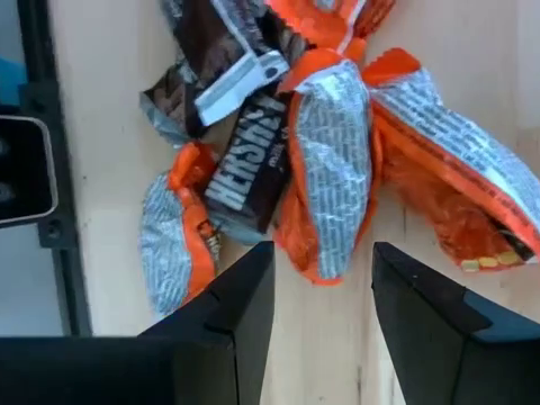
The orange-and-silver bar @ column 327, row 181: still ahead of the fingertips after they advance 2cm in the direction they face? No
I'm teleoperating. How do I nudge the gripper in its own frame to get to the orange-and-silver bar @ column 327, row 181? Left by 0.1cm; up by 2.3cm; forward by 0.8cm
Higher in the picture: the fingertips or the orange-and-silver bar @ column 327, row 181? The orange-and-silver bar @ column 327, row 181
